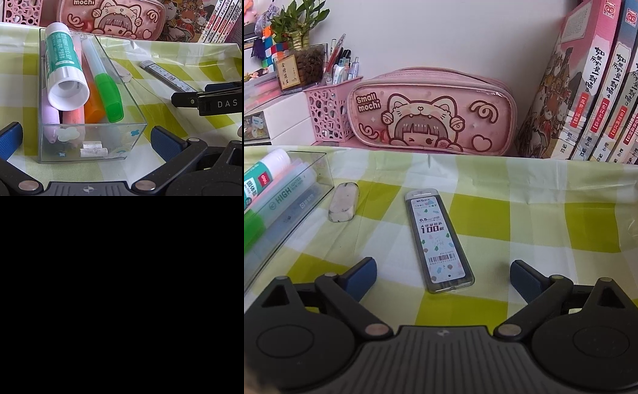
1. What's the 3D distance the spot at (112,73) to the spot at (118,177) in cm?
9.3
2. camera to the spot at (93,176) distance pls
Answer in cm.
14.1
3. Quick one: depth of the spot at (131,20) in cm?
36.6
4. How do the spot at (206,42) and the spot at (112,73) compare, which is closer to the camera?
spot at (112,73)
